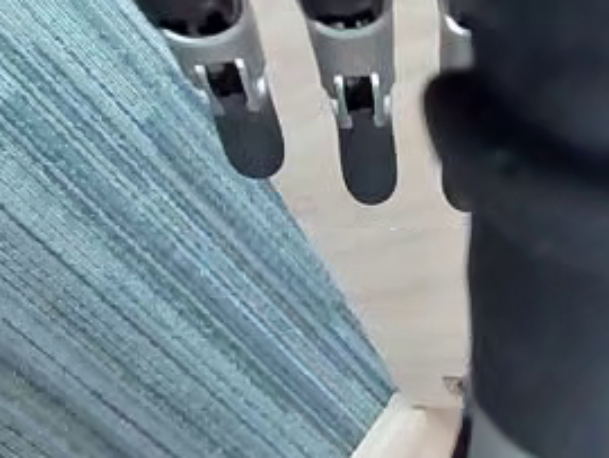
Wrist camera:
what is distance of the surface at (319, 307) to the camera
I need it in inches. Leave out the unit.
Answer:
28.4
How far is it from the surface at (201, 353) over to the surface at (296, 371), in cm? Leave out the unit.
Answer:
9.8
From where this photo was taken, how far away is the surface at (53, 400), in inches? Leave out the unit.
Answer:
23.4
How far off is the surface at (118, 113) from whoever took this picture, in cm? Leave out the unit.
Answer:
66.5
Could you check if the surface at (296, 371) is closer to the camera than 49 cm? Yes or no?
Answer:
no
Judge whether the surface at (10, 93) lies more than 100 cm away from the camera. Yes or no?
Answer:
no
